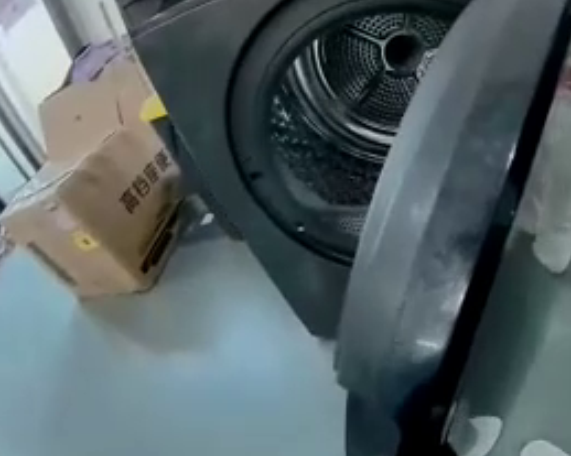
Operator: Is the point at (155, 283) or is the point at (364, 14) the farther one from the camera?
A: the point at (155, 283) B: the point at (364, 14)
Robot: A
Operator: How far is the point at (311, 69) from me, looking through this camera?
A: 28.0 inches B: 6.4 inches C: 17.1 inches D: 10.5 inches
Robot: C
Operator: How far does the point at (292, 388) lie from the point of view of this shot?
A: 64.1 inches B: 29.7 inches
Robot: B
